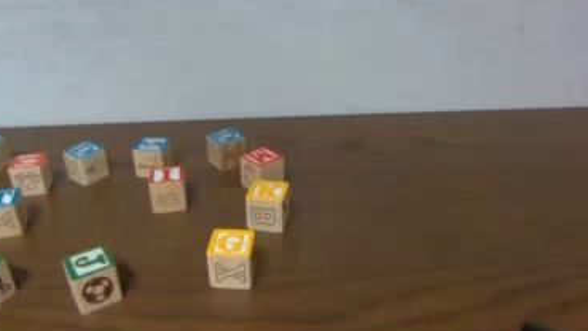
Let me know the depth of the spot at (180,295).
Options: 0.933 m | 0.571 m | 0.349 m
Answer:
0.349 m
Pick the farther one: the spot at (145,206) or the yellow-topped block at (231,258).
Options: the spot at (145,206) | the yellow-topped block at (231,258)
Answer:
the spot at (145,206)
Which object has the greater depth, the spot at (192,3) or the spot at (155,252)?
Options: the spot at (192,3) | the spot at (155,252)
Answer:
the spot at (192,3)
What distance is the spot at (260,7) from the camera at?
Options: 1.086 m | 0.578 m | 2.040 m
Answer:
0.578 m
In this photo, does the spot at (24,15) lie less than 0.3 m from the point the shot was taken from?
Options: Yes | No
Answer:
No
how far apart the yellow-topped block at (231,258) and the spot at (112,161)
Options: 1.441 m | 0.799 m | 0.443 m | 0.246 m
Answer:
0.246 m
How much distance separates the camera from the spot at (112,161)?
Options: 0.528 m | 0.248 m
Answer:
0.528 m
